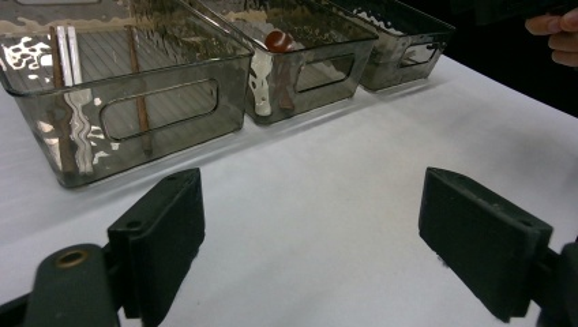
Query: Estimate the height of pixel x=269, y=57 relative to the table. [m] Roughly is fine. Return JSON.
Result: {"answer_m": 0.07}
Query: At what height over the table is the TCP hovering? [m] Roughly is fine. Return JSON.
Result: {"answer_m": 0.10}
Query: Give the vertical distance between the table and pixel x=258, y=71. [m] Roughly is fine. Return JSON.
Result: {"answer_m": 0.06}
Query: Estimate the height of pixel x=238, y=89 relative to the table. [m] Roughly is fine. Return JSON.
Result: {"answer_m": 0.05}
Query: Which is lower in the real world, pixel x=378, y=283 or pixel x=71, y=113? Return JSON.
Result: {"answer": "pixel x=378, y=283"}
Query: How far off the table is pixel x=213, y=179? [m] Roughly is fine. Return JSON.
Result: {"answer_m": 0.00}
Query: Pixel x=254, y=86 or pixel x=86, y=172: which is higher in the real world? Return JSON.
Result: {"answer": "pixel x=254, y=86"}
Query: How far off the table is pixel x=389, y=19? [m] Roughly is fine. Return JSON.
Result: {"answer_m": 0.05}
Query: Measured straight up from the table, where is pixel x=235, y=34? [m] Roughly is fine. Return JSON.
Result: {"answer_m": 0.07}
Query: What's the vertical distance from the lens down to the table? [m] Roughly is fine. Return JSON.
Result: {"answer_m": 0.18}
